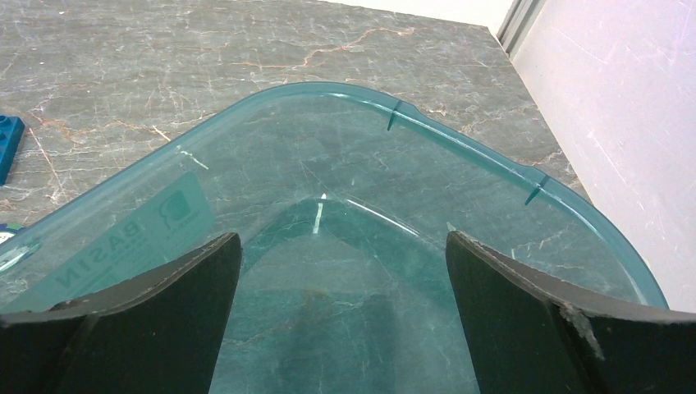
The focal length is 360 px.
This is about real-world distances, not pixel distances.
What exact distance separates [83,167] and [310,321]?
206mm

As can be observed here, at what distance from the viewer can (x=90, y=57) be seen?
1.128 feet

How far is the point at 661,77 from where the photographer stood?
1.033 ft

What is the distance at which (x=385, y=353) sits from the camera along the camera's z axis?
214 millimetres

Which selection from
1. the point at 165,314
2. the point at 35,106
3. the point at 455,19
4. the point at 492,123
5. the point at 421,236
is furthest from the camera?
the point at 455,19

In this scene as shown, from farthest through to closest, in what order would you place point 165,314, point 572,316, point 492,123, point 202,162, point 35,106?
point 492,123 → point 35,106 → point 202,162 → point 165,314 → point 572,316

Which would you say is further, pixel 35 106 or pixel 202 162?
pixel 35 106

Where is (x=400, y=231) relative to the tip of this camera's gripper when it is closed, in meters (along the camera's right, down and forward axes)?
(0.042, 0.008, 0.121)

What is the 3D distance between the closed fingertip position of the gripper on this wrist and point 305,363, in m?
0.098

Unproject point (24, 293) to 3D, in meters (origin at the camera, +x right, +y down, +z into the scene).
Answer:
(-0.128, 0.038, 0.140)

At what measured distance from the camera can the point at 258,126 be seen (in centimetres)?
21.9

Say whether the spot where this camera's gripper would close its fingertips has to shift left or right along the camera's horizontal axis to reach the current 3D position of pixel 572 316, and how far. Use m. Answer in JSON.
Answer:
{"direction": "right", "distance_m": 0.045}

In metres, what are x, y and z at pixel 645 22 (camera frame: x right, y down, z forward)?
(0.284, -0.167, 0.334)

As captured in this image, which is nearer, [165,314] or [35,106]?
[165,314]

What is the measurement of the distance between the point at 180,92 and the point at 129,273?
0.212 metres

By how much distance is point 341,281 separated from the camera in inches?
9.41

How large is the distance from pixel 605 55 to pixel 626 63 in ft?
0.104

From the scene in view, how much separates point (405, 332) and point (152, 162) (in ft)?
0.573

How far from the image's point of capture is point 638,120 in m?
0.333

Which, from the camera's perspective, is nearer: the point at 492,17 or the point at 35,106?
the point at 35,106

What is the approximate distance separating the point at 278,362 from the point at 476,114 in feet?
1.038

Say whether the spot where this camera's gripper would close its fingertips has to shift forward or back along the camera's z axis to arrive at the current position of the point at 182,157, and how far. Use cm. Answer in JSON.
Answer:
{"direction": "forward", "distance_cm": 3.0}

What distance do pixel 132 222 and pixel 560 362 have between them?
17.7 centimetres

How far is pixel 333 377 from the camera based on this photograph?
201 mm

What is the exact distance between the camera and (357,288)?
237 millimetres

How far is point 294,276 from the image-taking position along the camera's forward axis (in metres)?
0.236

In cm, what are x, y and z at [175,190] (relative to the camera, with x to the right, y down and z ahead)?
(-8.9, -0.4, 18.3)
